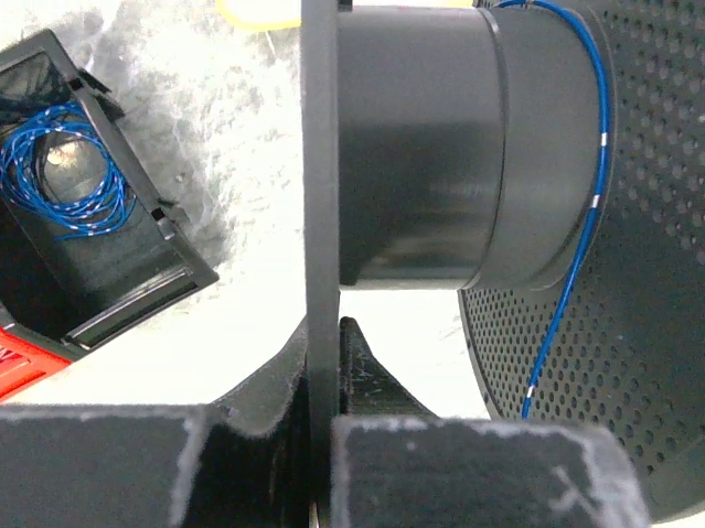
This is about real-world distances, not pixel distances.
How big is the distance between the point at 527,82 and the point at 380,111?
3.5 cm

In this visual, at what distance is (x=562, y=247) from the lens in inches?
4.70

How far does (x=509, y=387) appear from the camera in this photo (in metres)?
0.16

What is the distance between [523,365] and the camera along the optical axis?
154mm

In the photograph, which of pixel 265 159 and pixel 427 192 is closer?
pixel 427 192

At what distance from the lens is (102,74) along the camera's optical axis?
1.169 feet

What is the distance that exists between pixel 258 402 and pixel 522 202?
0.07m

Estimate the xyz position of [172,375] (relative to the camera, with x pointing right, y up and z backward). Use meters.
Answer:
(-0.145, -0.090, -0.383)

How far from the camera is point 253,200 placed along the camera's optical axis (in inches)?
14.98

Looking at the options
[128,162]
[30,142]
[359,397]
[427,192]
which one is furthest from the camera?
[30,142]

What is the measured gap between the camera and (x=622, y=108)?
0.337 feet

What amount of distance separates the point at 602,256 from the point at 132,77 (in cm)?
36.4

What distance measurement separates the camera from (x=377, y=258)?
12.0cm

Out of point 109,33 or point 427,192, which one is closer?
point 427,192

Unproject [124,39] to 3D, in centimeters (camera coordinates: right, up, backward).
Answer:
(-17.2, 16.9, -35.6)

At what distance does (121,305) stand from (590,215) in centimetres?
31.2

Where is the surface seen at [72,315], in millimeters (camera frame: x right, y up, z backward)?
(-211, -39, -356)

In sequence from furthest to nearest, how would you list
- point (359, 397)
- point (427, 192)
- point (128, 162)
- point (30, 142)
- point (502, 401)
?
point (30, 142), point (128, 162), point (502, 401), point (427, 192), point (359, 397)

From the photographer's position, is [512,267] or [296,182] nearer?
[512,267]

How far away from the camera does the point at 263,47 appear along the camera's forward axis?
37.2 centimetres

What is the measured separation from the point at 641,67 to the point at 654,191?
0.03 m

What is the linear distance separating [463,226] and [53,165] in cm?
35.4

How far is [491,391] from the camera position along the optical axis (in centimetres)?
17.9
